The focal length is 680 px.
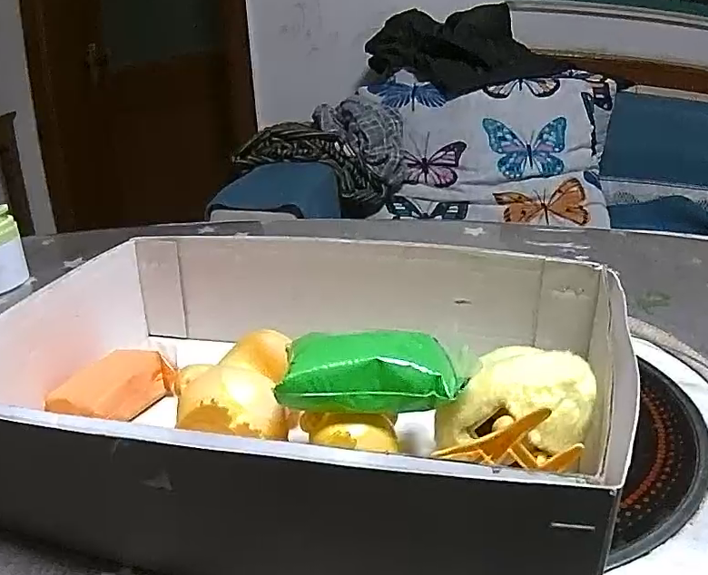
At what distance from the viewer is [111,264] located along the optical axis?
379mm

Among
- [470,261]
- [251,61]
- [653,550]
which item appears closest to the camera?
[653,550]

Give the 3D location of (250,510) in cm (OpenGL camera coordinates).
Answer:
(-3.1, -6.6, -19.3)

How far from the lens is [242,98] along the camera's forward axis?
6.925 feet

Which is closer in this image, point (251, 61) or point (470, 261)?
point (470, 261)

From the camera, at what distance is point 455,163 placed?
162.1 centimetres

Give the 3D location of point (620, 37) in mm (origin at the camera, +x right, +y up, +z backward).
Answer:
(919, 934, -2164)

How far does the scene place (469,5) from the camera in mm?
1878

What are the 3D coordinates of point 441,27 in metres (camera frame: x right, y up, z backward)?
(0.228, 0.717, -1.731)

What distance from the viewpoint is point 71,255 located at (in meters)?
0.645

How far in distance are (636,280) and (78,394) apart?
39.0 cm

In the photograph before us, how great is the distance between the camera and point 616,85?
1674mm

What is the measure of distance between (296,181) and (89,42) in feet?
4.701

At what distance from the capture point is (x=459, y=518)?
17.3 cm

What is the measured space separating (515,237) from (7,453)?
46.4cm

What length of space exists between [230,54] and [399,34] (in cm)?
58.3

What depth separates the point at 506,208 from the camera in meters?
1.571

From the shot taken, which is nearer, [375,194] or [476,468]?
[476,468]

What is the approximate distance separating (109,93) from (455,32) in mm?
1337

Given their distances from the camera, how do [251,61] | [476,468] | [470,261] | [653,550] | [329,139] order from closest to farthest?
[476,468] < [653,550] < [470,261] < [329,139] < [251,61]

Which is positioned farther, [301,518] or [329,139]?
[329,139]

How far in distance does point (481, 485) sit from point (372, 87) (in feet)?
5.511

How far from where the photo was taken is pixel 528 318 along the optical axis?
1.112ft
